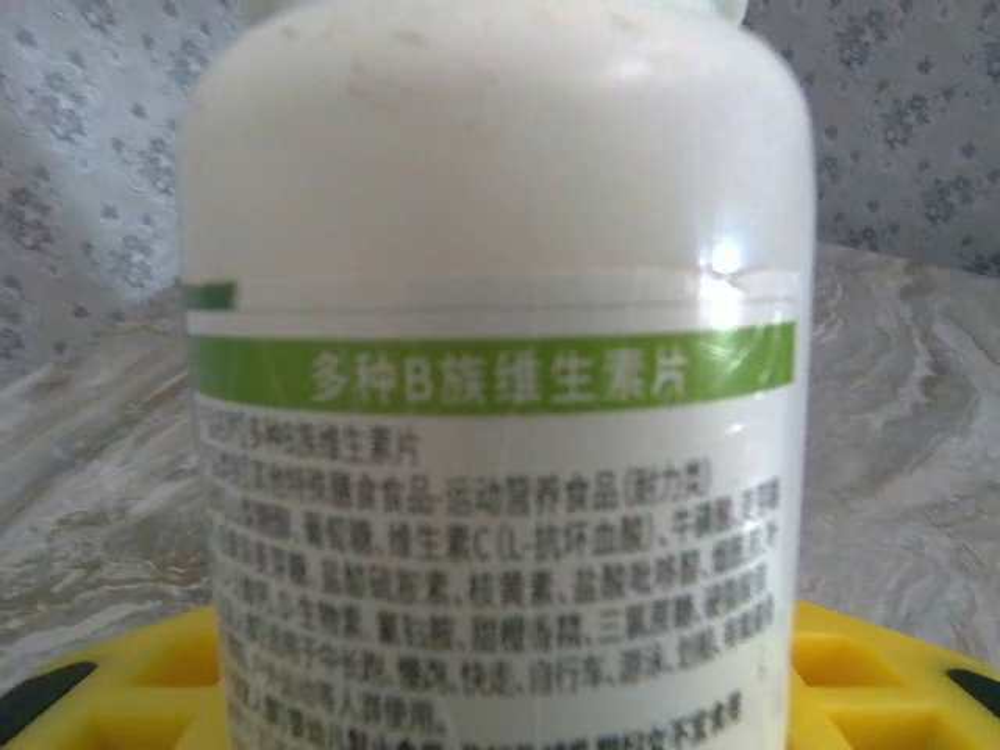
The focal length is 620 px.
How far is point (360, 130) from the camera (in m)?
0.043
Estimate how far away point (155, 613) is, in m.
0.315
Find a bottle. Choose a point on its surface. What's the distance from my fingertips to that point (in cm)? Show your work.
Where the fingertips would meet: at (516, 606), depth ≈ 9.3 cm
Bottle: at (497, 238), depth ≈ 4.2 cm
Forward = object depth − fingertip depth = 4.2 − 9.3 = -5.1 cm
Right of the fingertips ≈ -0.2 cm
Down from the fingertips ≈ -4.4 cm
Distance = √(forward² + right² + down²) = √((-5.1)² + (-0.2)² + (-4.4)²) = 6.7 cm
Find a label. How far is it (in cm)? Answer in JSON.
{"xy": [505, 499], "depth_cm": 4.3}
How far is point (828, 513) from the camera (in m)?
0.349
